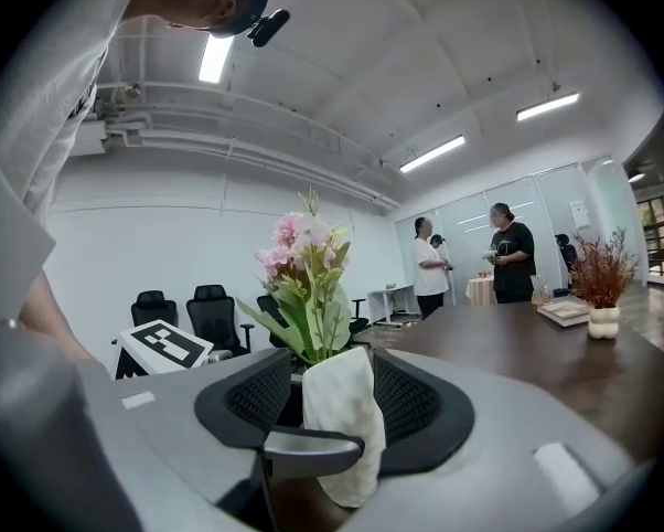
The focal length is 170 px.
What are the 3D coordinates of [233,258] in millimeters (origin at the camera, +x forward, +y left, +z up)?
(1936, 1256, 91)

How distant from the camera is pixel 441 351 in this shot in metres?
0.426

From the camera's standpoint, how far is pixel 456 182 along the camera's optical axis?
2.863 m

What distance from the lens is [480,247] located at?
2.604 metres

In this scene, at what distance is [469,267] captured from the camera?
109.69 inches

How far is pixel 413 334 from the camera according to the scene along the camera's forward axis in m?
0.609

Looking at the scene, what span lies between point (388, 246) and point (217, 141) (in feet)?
12.920

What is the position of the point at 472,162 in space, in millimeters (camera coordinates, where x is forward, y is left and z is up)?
(2521, -2926, 2138)

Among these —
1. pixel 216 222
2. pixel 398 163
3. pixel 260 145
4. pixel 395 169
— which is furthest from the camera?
pixel 398 163

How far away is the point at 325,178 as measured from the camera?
100.31 inches

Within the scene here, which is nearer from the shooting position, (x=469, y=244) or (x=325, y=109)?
(x=325, y=109)

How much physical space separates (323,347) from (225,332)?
1.889m

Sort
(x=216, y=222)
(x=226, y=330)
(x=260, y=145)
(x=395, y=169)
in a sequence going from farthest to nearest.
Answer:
(x=395, y=169)
(x=260, y=145)
(x=216, y=222)
(x=226, y=330)

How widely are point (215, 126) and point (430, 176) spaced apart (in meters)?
4.350

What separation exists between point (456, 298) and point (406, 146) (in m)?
3.262

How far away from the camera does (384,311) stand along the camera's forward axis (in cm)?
354.3

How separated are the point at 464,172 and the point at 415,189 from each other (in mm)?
1206

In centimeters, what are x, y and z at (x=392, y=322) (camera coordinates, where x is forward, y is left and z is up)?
(314.8, -120.7, -114.1)

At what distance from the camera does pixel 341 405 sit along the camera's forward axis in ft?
0.322

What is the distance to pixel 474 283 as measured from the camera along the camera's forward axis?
2085 mm

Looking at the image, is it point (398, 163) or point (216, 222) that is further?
point (398, 163)

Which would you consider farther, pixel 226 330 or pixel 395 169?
pixel 395 169

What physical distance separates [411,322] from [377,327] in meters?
0.696
